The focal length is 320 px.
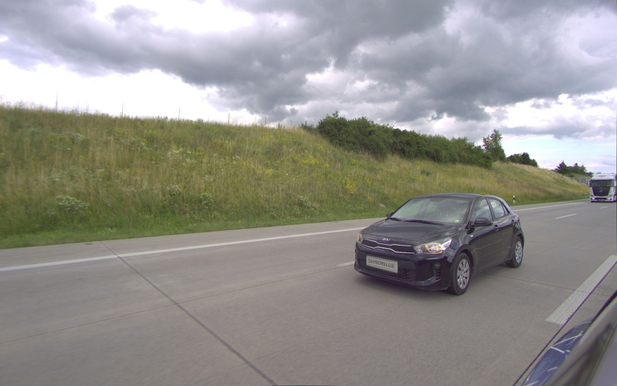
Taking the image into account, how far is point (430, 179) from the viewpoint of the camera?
38.2 m

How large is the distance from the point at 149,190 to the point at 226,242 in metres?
7.91

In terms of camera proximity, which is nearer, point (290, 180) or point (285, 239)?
point (285, 239)

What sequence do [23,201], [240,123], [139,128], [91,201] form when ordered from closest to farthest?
[23,201]
[91,201]
[139,128]
[240,123]

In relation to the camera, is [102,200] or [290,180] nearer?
[102,200]

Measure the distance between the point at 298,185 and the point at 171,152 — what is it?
859cm

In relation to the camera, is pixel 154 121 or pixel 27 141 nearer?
pixel 27 141

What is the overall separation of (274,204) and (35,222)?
10694 mm

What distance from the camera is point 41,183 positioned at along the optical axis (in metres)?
12.7

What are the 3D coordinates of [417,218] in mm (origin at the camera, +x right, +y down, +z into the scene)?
(2042, 507, 5748)

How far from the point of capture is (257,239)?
31.4 ft

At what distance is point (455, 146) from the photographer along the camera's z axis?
203 feet

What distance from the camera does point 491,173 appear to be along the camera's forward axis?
6025 centimetres

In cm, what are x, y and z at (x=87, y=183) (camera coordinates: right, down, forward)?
(-967, -25, 1422)

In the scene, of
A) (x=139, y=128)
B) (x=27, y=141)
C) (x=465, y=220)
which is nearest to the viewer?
(x=465, y=220)

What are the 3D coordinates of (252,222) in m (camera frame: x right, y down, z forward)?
(-2.21, 1.36, 13.68)

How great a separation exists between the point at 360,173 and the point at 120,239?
24.3m

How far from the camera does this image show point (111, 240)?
365 inches

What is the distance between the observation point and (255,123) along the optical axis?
111 feet

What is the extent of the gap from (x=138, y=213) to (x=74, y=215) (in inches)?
88.4

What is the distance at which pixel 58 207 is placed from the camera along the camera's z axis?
39.2ft

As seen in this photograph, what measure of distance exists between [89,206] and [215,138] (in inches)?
525

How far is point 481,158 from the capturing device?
67797 millimetres
